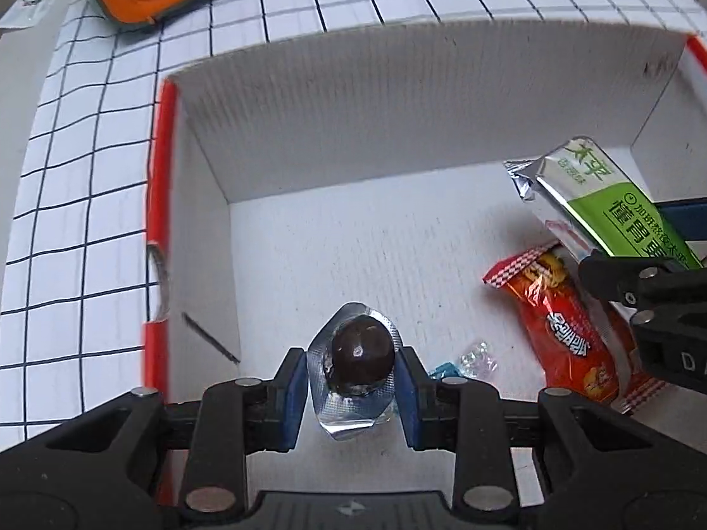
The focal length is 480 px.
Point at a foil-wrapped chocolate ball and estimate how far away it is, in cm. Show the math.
Location: (360, 346)
Edges: (354, 395), (369, 316)
Size in pixels = √((369 − 354)² + (395 − 316)²) = 80 px
Physical size ≈ 2.7 cm
Distance = focal length × physical size / size in pixels = 480 × 2.7 / 80 = 16.2 cm
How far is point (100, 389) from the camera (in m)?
0.238
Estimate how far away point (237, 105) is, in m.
0.219
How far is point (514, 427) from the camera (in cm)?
9.2
